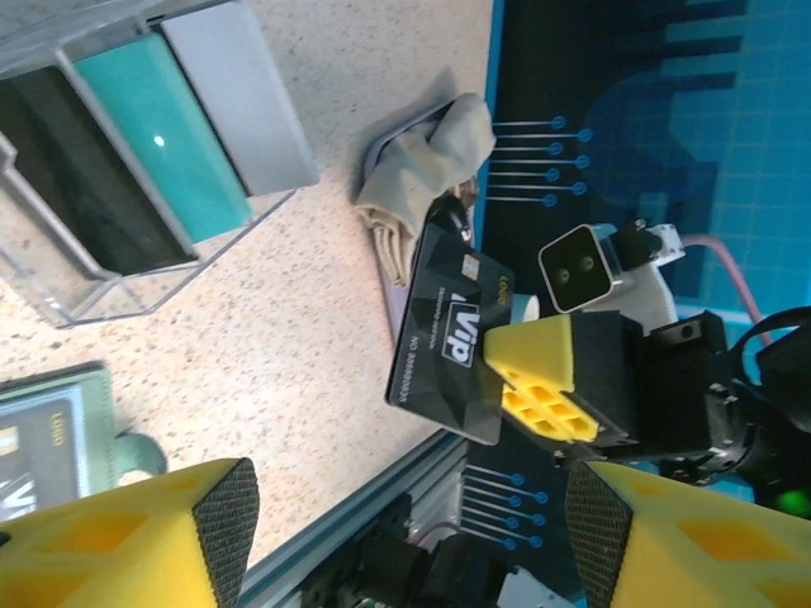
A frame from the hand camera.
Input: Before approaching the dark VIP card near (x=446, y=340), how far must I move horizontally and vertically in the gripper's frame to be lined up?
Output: The gripper should go 1.4 centimetres right and 3.3 centimetres down.
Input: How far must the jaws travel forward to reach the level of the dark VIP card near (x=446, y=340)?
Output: Around 10.8 centimetres forward.
